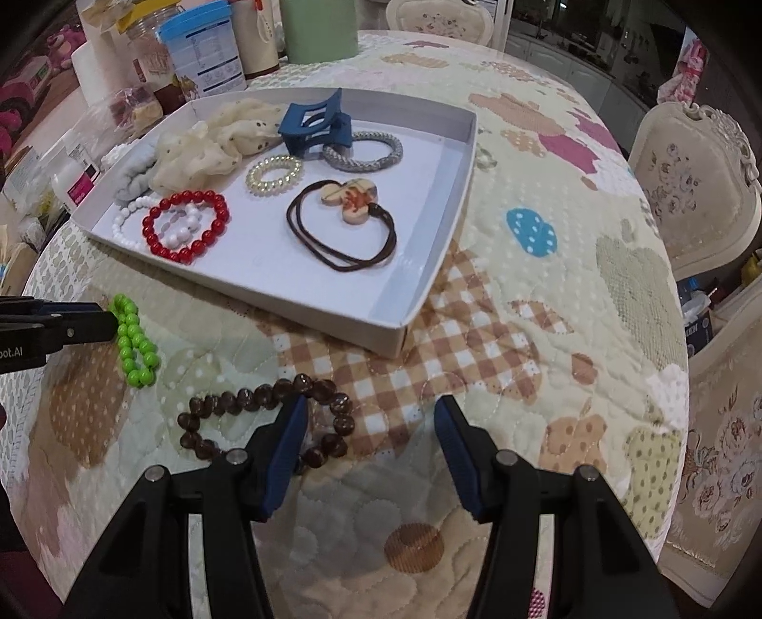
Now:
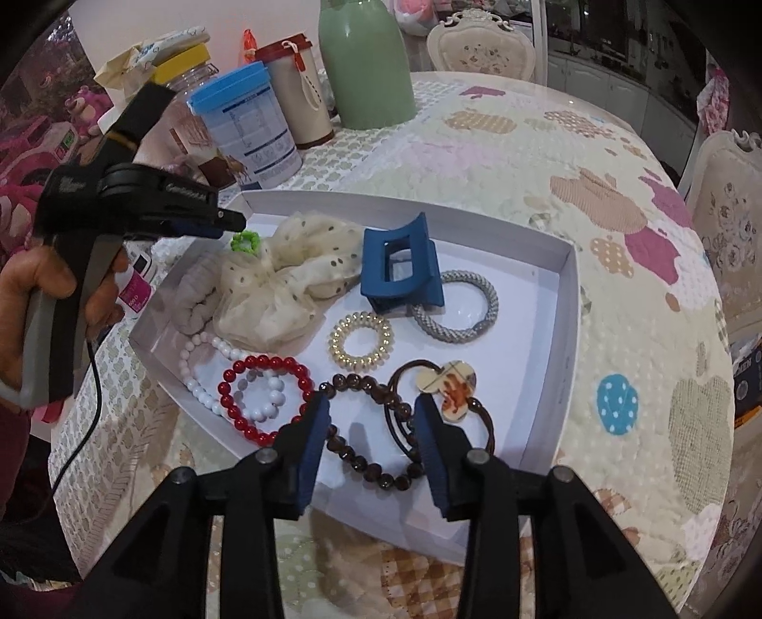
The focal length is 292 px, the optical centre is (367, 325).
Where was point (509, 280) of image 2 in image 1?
[416, 141]
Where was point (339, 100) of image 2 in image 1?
[288, 40]
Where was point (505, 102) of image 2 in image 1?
[445, 52]
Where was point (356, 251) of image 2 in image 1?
[279, 120]
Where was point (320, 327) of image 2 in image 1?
[241, 173]
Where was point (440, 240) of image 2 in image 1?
[357, 119]
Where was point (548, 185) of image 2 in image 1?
[467, 97]
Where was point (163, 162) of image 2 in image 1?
[122, 88]
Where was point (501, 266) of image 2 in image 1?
[409, 133]
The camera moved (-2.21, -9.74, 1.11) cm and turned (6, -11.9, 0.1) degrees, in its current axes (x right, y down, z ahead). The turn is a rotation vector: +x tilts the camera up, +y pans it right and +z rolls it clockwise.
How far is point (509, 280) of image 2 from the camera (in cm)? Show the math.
Same point in image 1: (416, 141)
Lens distortion: too large to triangulate
Estimated depth ~ 19.4 cm
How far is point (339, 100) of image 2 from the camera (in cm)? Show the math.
Same point in image 1: (288, 40)
Lens distortion: too large to triangulate
Estimated depth ~ 35.5 cm
